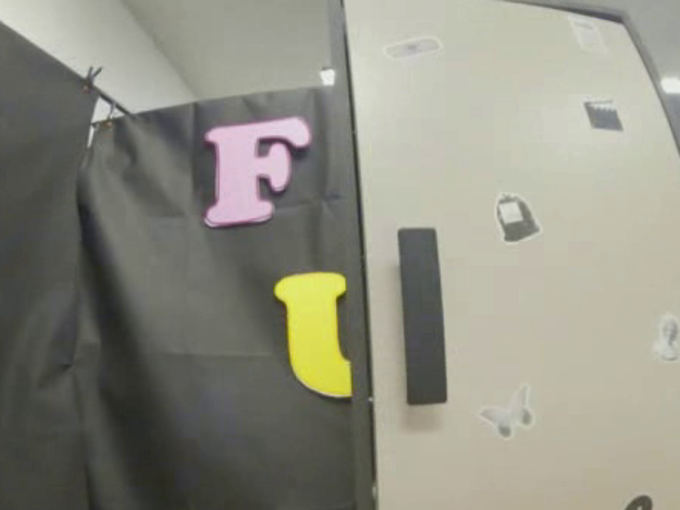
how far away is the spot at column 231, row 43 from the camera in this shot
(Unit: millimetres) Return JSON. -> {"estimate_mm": 2943}
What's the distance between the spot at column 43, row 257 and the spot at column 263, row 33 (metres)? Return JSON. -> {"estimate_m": 2.402}
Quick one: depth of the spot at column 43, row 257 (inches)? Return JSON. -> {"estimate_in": 43.4}
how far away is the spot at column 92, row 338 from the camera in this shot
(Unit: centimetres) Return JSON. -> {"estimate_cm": 111.3}
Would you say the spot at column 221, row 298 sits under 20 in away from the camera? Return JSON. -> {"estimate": false}
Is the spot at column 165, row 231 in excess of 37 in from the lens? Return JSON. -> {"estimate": true}
